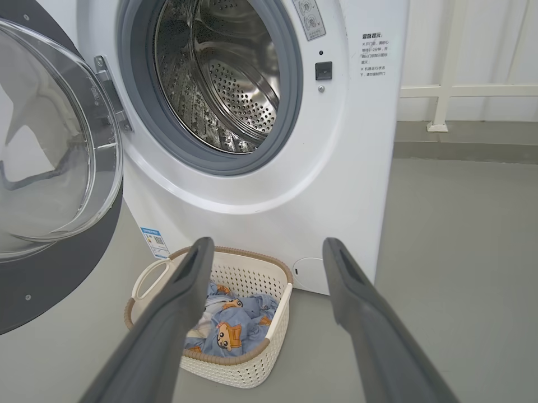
Planning a pinch grasp: is the warning sticker at (375, 45) narrower than the 6 cm finger gap?
(A) No (B) Yes
Answer: (B) Yes
Along the viewing direction, how far away is the white railing at (442, 91)?
(A) 63.7 cm (B) 95.2 cm
Answer: (B) 95.2 cm
Seen from the camera, which is farther off, the warning sticker at (375, 45) or the basket at (250, 272)?
(A) the basket (B) the warning sticker
Answer: (A) the basket
Need to know how long the warning sticker at (375, 45) is before moving on.
(A) 10.0 cm (B) 21.8 cm (C) 47.5 cm (D) 4.6 cm
Answer: (D) 4.6 cm
If I drew a straight line from the warning sticker at (375, 45) to the white railing at (442, 91), how long would it be?
(A) 168.7 cm (B) 86.5 cm (C) 329.0 cm (D) 641.5 cm
Answer: (B) 86.5 cm
